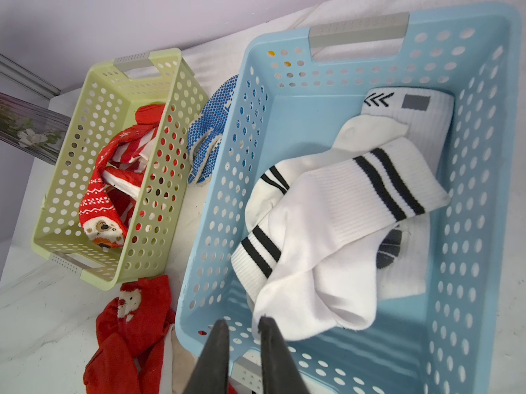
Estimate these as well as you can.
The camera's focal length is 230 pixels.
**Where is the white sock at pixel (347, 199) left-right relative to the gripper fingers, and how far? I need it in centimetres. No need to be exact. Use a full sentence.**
Taken left-right from the claw, the white sock at pixel (347, 199) is located 9cm to the right.

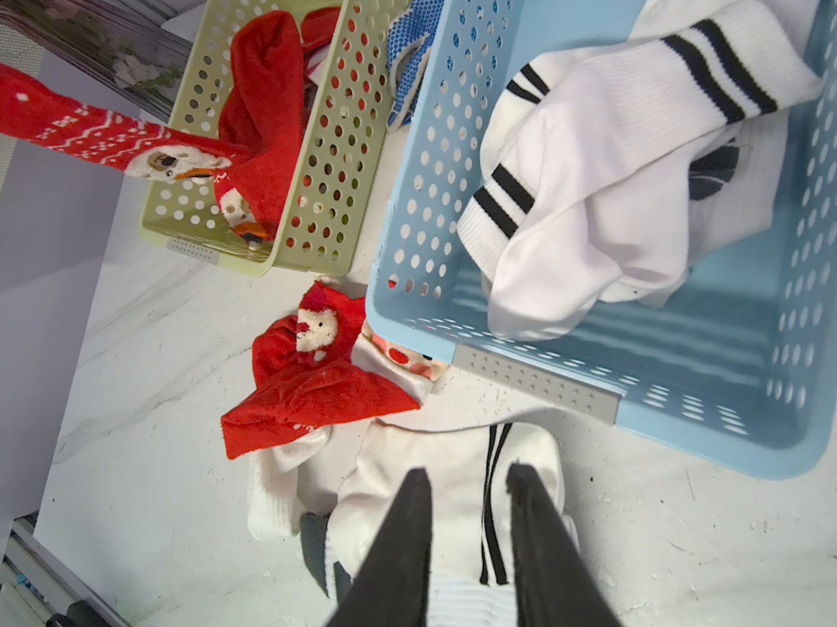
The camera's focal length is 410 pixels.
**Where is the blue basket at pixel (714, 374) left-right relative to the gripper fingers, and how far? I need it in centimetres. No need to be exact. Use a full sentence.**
Taken left-right from the claw, the blue basket is located 13cm to the right.

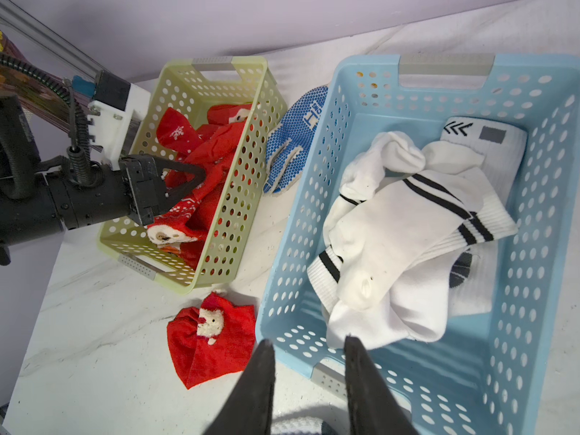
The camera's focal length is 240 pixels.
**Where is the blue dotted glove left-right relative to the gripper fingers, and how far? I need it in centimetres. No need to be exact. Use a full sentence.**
Taken left-right from the claw, the blue dotted glove is located 3cm to the left.

